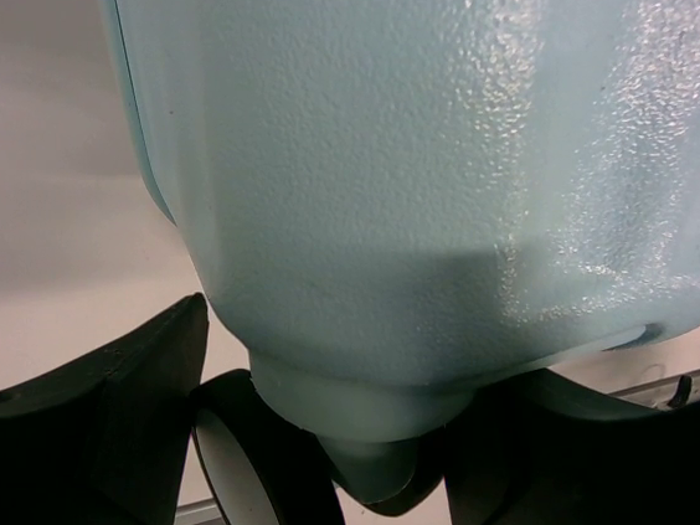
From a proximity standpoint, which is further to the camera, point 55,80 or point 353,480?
point 55,80

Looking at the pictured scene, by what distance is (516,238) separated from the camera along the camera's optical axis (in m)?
0.070

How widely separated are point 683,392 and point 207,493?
55.7 cm

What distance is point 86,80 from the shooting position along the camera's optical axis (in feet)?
0.749

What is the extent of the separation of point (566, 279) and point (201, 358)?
0.100m

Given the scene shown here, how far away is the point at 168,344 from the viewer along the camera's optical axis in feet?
0.356

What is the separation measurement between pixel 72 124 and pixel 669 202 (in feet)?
0.827

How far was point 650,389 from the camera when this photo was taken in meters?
0.574

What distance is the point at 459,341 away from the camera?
0.078 meters

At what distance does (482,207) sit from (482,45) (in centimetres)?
2.1

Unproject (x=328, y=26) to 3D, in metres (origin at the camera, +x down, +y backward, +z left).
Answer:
(-0.029, -0.060, 0.003)

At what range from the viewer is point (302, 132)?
0.066m

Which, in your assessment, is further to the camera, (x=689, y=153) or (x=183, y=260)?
(x=183, y=260)

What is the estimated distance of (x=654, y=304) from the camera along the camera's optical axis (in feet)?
0.255

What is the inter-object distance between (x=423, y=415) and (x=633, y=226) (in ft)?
0.154

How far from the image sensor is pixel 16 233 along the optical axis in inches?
9.65

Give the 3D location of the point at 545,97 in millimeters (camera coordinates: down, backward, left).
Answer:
(-21, -63, -25)

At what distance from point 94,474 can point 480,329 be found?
2.54 inches

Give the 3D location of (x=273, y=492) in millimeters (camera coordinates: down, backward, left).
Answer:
(46, -99, 15)

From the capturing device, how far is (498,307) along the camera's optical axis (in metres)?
0.074

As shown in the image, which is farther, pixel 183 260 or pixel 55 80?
pixel 183 260

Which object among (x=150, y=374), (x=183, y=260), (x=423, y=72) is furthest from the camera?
(x=183, y=260)

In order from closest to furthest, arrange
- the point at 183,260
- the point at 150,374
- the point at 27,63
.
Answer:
the point at 150,374 < the point at 27,63 < the point at 183,260
